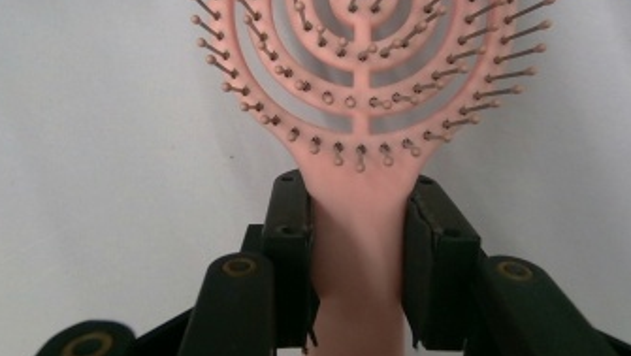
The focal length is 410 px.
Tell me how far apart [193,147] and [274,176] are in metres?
0.030

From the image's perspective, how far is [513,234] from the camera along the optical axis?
5.24 inches

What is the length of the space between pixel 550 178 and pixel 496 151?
1.9 centimetres

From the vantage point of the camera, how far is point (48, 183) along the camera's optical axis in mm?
145

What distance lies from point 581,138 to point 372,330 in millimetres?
100

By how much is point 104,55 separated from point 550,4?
15.0cm

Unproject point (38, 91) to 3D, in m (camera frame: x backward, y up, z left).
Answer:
(-0.144, 0.031, 0.099)

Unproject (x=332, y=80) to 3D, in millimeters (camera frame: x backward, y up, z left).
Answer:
(-72, 17, -3)

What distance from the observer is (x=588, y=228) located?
0.431ft

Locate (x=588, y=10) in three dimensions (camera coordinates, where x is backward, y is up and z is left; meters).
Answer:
(-0.129, 0.054, -0.087)

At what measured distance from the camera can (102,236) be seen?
144 millimetres

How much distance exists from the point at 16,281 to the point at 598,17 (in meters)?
0.218

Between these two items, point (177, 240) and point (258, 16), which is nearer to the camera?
point (258, 16)

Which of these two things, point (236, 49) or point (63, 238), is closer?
point (236, 49)

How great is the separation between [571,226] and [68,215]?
0.171m

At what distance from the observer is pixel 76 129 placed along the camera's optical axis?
14.3 centimetres

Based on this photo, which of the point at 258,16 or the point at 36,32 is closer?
the point at 258,16

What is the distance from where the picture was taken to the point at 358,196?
74 millimetres

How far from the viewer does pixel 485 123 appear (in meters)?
0.133

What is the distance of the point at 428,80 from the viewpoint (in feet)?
0.228

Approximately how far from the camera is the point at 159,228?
0.142 m
